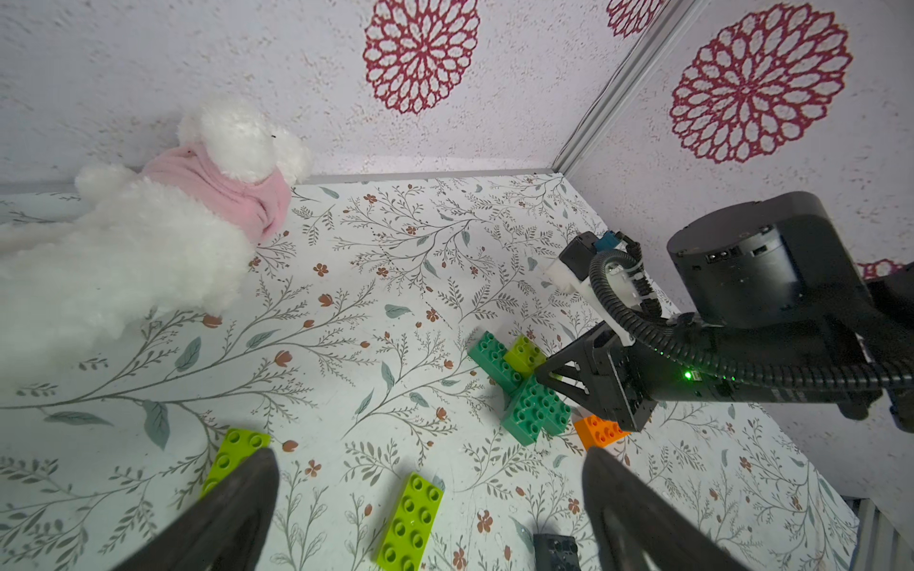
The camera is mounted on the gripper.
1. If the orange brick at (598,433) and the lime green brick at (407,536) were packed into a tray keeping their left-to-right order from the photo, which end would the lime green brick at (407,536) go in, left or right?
Left.
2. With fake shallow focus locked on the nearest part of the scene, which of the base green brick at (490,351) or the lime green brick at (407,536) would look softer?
The base green brick.
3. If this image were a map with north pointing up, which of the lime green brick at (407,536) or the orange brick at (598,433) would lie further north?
The orange brick.
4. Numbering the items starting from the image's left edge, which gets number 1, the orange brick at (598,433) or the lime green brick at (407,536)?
The lime green brick.
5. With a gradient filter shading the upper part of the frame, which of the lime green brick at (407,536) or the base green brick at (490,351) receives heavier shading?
The base green brick.
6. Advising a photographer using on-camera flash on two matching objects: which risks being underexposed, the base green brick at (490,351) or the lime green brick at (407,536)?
The base green brick.
